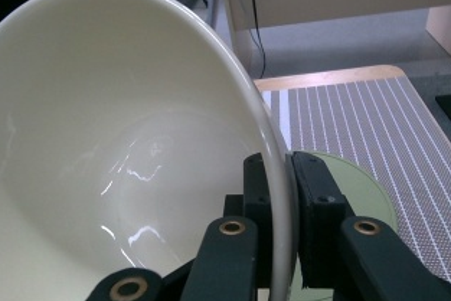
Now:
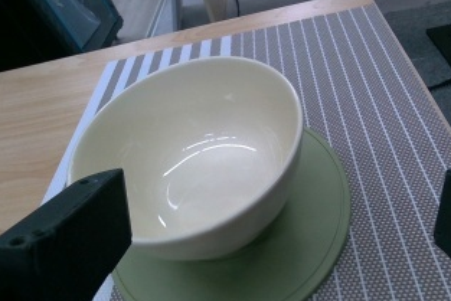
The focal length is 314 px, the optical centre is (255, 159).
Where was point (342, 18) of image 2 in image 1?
[378, 85]
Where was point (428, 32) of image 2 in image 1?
[437, 99]
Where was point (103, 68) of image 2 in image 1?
hidden
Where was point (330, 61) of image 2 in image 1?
[373, 119]
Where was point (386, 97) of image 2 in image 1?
[420, 150]
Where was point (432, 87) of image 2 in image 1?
hidden
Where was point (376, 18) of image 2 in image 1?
[408, 88]
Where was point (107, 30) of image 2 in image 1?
hidden
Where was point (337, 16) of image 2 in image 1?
[375, 83]
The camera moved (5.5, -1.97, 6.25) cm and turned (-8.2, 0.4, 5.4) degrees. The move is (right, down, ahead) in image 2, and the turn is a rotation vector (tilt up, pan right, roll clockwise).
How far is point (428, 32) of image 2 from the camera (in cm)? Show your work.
Match in image 1: (437, 99)
Lens distortion: small
Corrected for the turn = (437, 99) rotated by (8.2, -0.4, -5.4) degrees = (433, 33)
Parallax in x = 433 - 428 = 5 px, too small to triangulate
Depth: about 129.4 cm
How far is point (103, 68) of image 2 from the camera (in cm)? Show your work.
Match in image 1: hidden, so can't triangulate
Depth: about 35.9 cm
